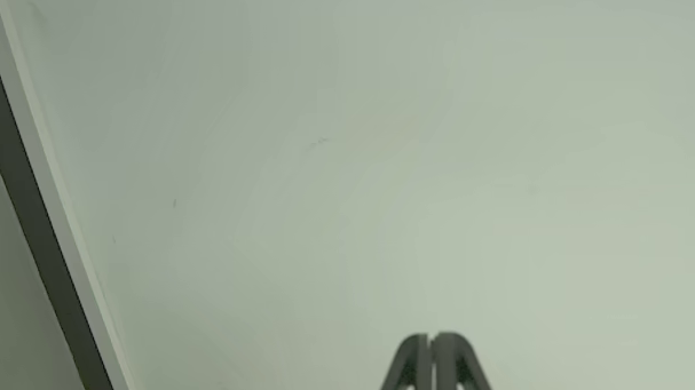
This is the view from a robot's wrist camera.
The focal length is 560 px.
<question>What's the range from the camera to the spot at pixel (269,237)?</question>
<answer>0.697 meters</answer>
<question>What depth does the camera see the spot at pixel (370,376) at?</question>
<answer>0.753 meters</answer>
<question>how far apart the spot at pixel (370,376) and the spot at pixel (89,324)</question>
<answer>0.380 meters</answer>
